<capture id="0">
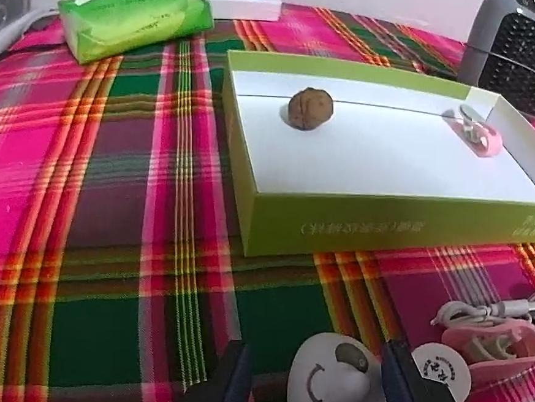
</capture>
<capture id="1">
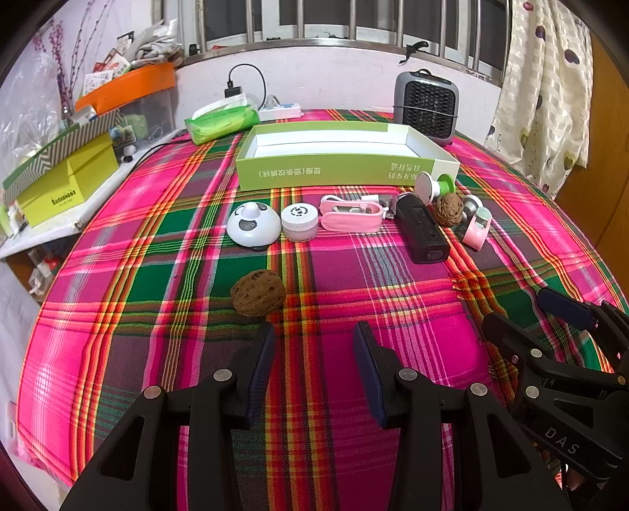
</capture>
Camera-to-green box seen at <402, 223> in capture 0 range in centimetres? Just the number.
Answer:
16.6
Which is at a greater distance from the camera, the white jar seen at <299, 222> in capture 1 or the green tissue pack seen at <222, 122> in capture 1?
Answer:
green tissue pack
